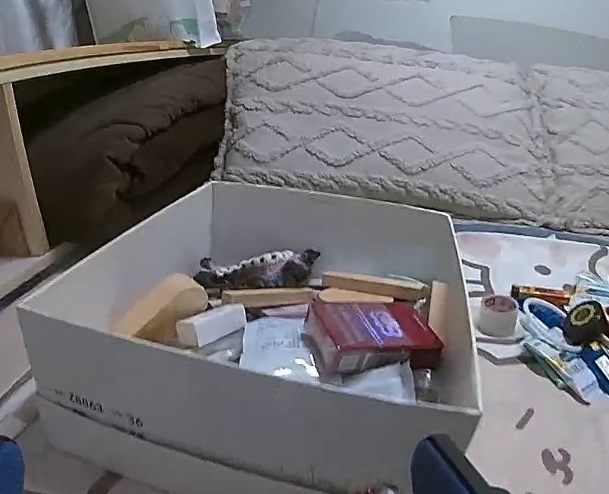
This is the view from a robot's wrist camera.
Report the point-to-point distance between the point at (x=298, y=338) and the point at (x=212, y=82). Use centimetres. Reply in plain English.
=> The direct distance between the point at (x=298, y=338) and the point at (x=212, y=82) works out to 69.7 cm.
Report the point-to-point distance between the point at (x=202, y=128) and the point at (x=291, y=333). Use centimetres. Reply in plain English.
=> The direct distance between the point at (x=202, y=128) and the point at (x=291, y=333) works out to 59.8 cm.
Report the point-to-point distance between the point at (x=404, y=177) and the point at (x=439, y=489). Use centimetres. Reply in plain English.
=> The direct distance between the point at (x=404, y=177) and the point at (x=439, y=489) works out to 76.4 cm.
depth of the point at (x=298, y=338)
Use centimetres. Reply in plain English.
=> The point at (x=298, y=338) lies at roughly 32.5 cm from the camera.
Say the depth of the point at (x=167, y=380). Use centimetres. Reply in plain English.
=> The distance between the lens and the point at (x=167, y=380) is 21.8 cm.
i need the depth for the point at (x=212, y=82)
Use centimetres. Reply in plain English.
=> The estimated depth of the point at (x=212, y=82) from the camera is 87.4 cm.
Is the point at (x=439, y=489) more in the foreground than the point at (x=291, y=333)? (yes/no)
=> yes
